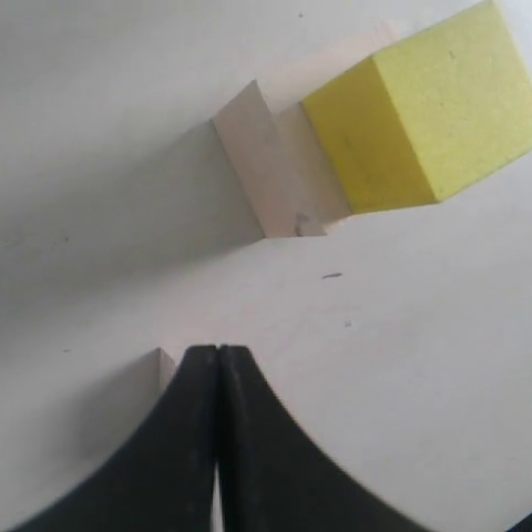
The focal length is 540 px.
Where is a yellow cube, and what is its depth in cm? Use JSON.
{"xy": [439, 110], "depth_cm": 20.1}
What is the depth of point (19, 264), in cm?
29.3
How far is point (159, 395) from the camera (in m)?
0.311
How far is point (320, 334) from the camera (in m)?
0.338
